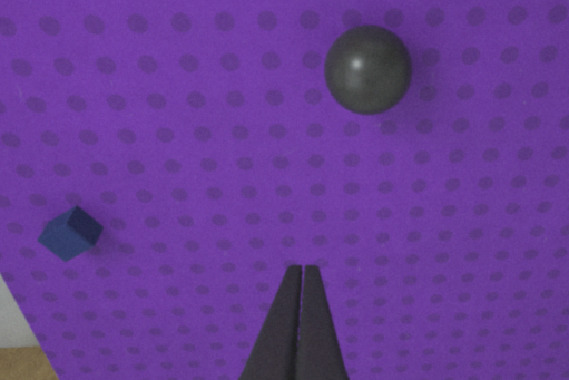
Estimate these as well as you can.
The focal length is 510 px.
Say how far the tool tip is from the block. Reply in plain English. It's 19.2 cm.
How long is a straight line from the fingertips to the ball? Reply in plain English. Close to 10.0 cm.
How far in front of the tool tip does the spot at pixel (460, 91) sit along the gripper's pointing direction, ignoring sideways offset? Reply in plain English. The spot at pixel (460, 91) is 13.5 cm ahead.
